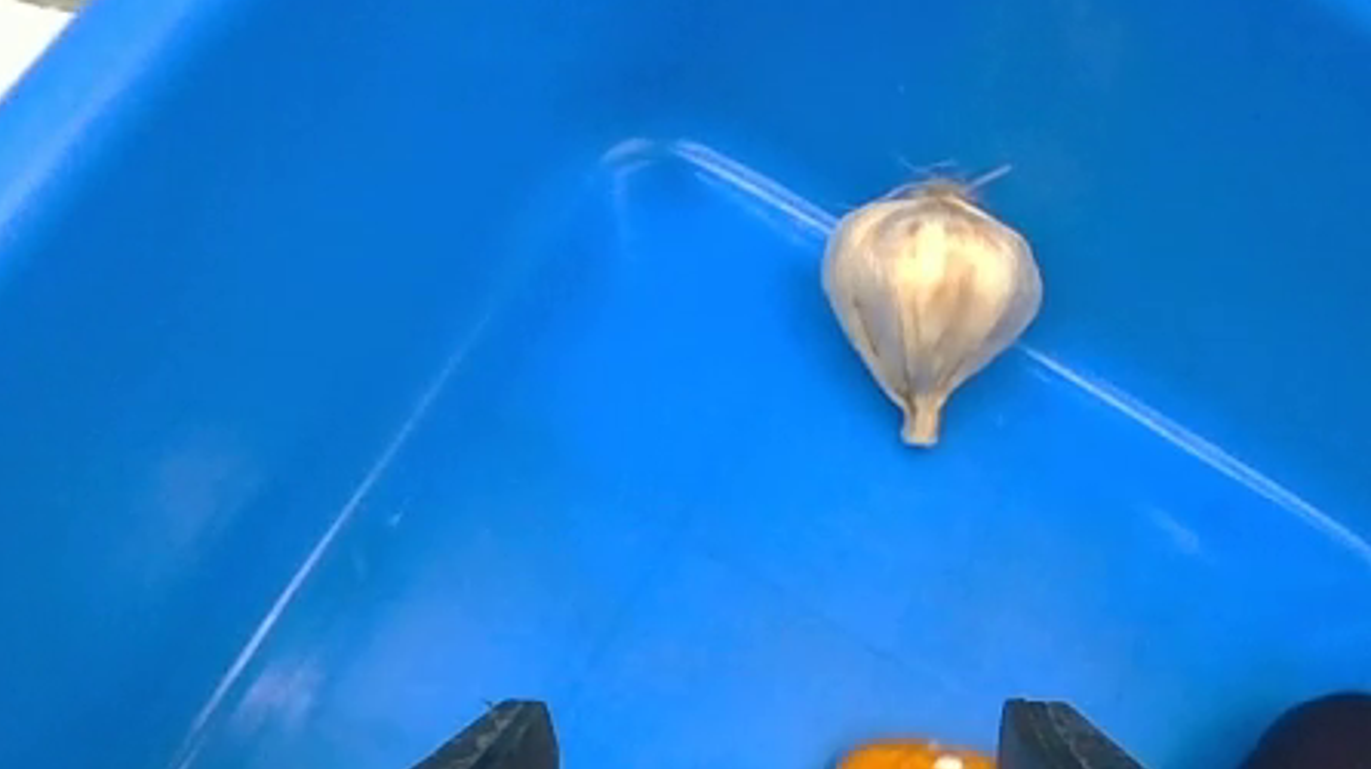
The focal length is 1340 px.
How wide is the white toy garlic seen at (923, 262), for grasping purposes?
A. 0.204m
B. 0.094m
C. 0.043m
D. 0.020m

C

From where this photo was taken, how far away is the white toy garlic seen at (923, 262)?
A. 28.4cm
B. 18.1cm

A

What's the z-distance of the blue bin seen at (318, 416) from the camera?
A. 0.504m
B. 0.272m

B

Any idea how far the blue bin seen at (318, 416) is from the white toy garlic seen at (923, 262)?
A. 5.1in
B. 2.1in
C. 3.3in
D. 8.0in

A

